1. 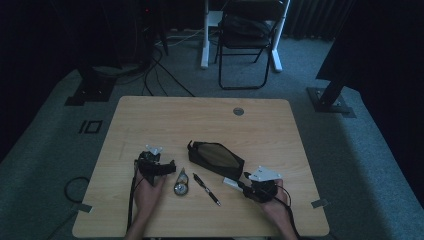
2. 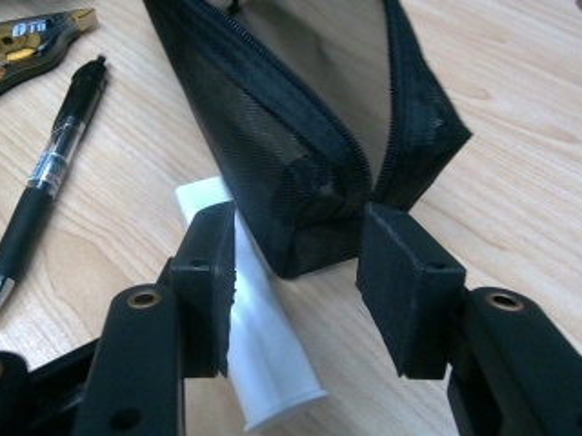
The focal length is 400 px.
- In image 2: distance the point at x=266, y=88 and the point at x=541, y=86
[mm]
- About 213 mm.
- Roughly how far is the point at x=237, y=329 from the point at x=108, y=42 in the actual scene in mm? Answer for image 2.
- That's roughly 195 mm.
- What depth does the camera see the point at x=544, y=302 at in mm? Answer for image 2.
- Looks like 165 mm.
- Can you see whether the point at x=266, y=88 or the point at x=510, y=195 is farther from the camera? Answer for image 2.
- I think the point at x=510, y=195.
